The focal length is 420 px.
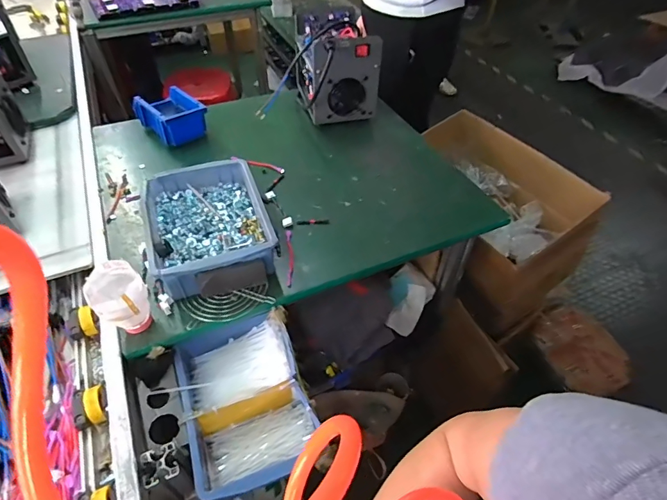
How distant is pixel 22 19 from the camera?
1.625 metres

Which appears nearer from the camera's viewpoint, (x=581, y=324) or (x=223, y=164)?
(x=223, y=164)

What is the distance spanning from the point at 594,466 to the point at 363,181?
69.6 centimetres

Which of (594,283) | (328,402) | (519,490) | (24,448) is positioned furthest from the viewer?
(594,283)

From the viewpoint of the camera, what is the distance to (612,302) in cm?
167.6

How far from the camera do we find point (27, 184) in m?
0.827

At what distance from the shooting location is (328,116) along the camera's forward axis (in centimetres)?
97.0

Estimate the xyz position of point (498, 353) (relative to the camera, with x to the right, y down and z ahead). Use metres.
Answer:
(0.373, 0.234, 0.936)

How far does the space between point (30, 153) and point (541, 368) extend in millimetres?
1424

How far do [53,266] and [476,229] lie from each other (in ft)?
2.406

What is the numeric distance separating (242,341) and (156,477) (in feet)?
0.725

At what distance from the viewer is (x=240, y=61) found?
7.354 ft

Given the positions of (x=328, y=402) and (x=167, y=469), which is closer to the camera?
(x=167, y=469)

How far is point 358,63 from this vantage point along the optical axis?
89.4cm

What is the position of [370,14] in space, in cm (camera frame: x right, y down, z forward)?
(10.4, -66.5, 116.9)

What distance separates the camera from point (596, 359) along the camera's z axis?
4.073 ft

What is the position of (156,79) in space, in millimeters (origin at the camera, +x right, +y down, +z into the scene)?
(-1047, -1010, 2467)

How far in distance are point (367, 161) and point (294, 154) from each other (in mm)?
160

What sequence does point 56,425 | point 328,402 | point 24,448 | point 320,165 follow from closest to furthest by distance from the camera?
1. point 24,448
2. point 56,425
3. point 320,165
4. point 328,402

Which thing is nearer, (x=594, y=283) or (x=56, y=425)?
(x=56, y=425)

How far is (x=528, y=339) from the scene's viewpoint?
127.5 centimetres

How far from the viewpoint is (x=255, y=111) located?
0.968 m

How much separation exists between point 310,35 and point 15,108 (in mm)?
665
